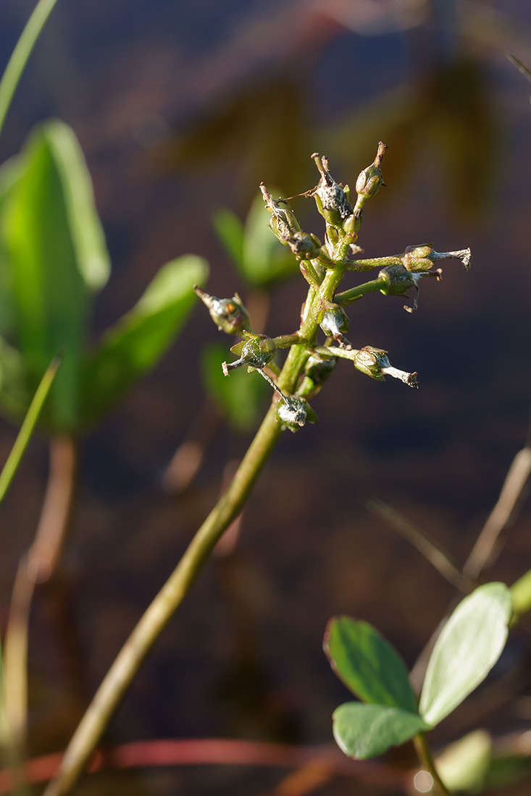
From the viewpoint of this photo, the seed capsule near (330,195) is 7 in away.
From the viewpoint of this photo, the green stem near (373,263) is 8 in away.
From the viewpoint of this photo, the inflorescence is 8 in away.
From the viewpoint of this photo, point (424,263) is 7 in away.
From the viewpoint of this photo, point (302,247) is 7 in away.
